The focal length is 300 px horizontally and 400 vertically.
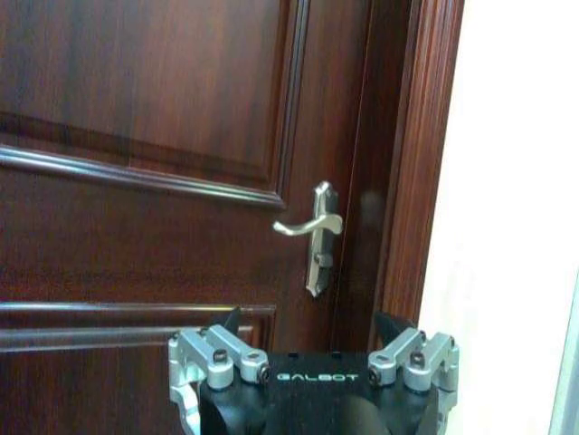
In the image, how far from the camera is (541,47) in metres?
0.544

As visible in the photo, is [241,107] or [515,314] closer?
[241,107]

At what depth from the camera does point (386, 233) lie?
443mm

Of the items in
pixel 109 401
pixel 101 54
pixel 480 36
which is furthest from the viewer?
pixel 480 36

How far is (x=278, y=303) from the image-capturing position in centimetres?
49.4

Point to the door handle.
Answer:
[313,232]

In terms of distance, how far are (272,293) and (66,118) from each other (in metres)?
0.336

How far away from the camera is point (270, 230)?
477mm

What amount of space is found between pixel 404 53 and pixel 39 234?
52.8 centimetres

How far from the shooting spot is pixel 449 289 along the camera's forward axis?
19.96 inches

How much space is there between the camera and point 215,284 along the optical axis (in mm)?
453

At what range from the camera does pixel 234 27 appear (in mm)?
433

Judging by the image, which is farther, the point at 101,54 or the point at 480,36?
the point at 480,36

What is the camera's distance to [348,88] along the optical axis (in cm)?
50.4

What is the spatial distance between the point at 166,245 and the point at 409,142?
369mm

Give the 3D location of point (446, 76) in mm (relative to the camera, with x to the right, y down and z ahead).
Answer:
(226, -155, 432)

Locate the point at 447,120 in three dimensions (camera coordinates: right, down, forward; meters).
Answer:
(0.250, -0.117, 0.474)

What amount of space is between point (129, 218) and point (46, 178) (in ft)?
0.322
